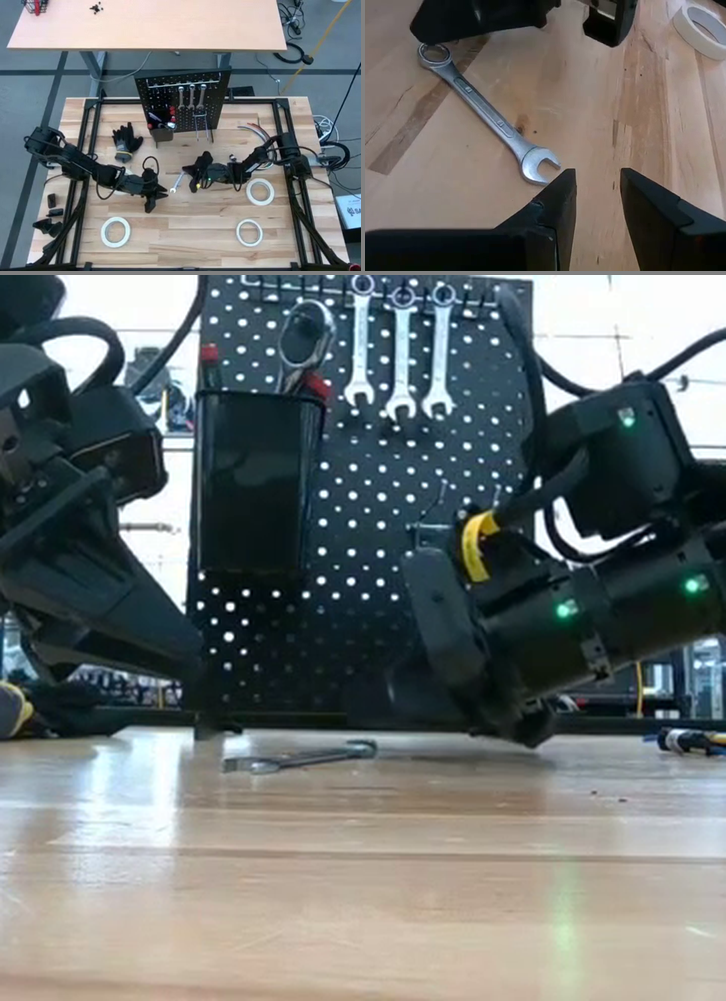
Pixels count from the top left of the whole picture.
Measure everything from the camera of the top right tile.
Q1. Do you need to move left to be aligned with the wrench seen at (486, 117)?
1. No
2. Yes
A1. 2

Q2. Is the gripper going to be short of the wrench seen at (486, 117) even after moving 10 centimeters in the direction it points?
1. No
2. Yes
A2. 1

